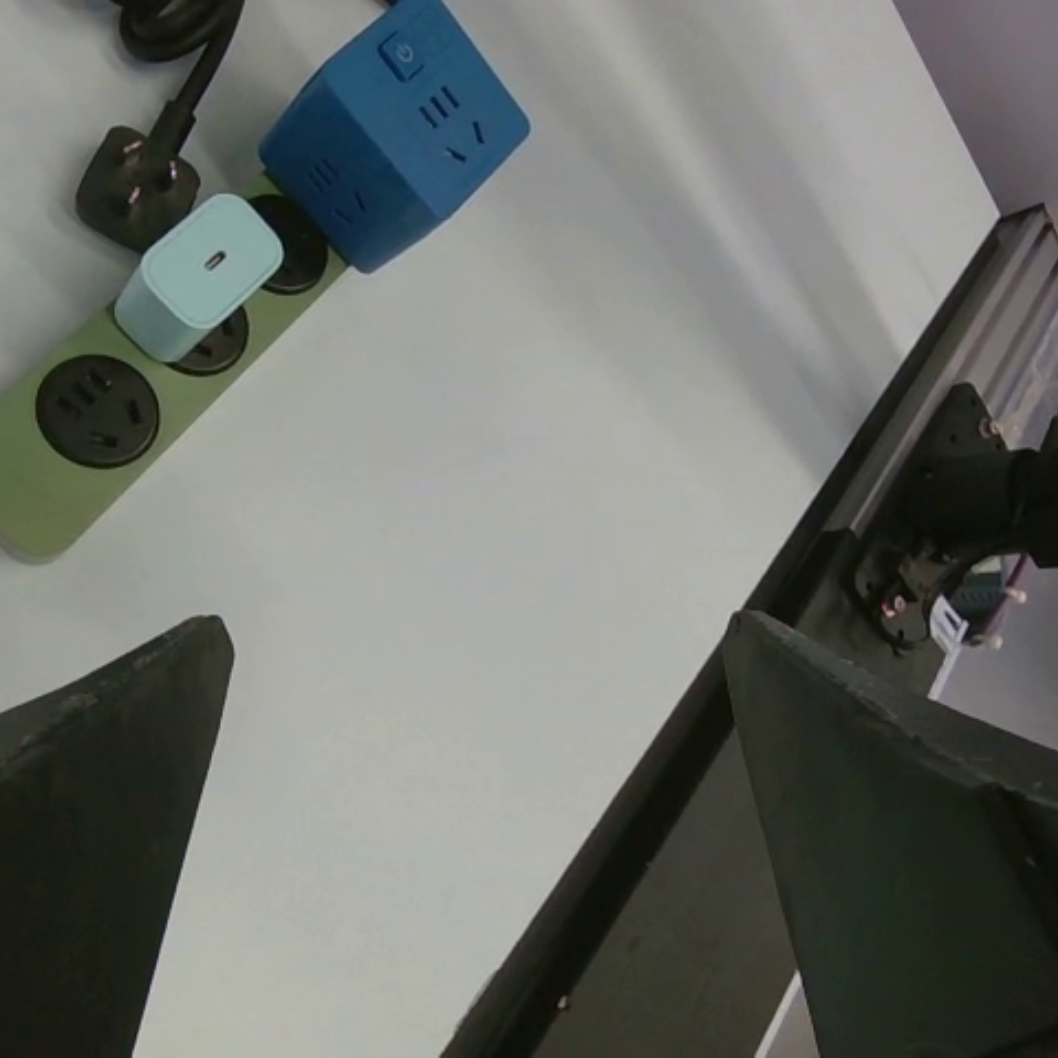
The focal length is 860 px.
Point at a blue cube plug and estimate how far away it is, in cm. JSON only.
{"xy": [404, 122], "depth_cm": 27.4}
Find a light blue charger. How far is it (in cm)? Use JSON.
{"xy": [195, 276], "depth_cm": 25.3}
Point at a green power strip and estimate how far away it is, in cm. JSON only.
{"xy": [14, 486], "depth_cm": 26.1}
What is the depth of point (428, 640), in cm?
36.2
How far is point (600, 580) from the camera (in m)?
0.414
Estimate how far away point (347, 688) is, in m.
0.341
